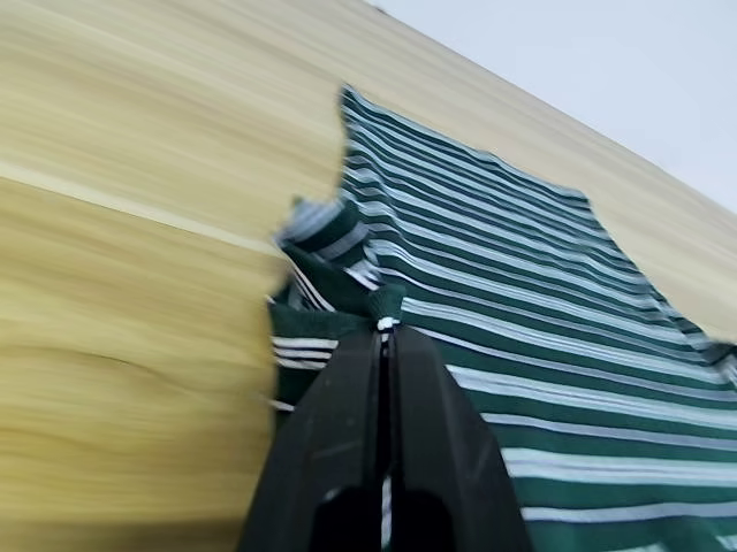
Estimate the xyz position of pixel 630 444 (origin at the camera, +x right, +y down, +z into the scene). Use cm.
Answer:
(12.2, 6.9, 16.5)

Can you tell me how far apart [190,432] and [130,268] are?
65 mm

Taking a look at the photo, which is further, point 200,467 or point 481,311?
point 481,311

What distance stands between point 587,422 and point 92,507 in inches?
7.30

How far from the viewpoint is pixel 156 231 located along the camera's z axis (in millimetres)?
141

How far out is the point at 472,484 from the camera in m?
0.05

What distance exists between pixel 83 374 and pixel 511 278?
20.7 cm

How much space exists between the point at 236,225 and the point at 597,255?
11.62 inches

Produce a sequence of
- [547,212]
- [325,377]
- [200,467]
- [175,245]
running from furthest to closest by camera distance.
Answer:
[547,212] → [175,245] → [200,467] → [325,377]

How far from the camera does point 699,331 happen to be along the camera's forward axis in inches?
11.32

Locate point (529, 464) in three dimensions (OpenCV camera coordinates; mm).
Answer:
(60, 64, 134)

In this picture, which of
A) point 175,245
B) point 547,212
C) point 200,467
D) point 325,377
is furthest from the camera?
point 547,212

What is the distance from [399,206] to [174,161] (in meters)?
0.12

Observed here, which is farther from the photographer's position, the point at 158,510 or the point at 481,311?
the point at 481,311

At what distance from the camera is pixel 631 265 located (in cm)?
33.4

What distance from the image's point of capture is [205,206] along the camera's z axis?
16.2 cm

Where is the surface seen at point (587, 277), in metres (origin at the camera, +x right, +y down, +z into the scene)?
(0.163, -0.016, 0.265)

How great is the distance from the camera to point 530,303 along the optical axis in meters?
0.21

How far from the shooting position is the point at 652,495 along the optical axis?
15.1 centimetres

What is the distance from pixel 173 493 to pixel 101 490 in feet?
0.05

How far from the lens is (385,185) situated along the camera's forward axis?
0.22 metres

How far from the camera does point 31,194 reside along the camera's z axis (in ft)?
0.42

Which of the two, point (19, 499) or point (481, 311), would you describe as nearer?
point (19, 499)
